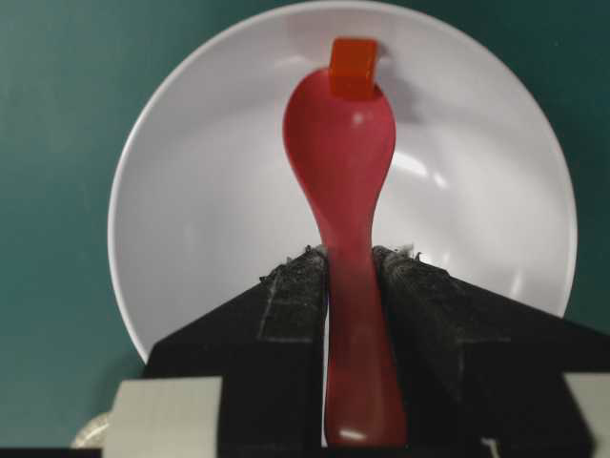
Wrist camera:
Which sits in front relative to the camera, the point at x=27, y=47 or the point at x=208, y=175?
The point at x=208, y=175
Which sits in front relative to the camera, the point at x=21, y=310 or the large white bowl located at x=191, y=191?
The large white bowl located at x=191, y=191
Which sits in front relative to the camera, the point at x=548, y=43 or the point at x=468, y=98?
The point at x=468, y=98
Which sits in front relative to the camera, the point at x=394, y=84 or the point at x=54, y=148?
The point at x=394, y=84
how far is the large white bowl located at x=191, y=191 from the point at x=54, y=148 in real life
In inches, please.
3.4 in
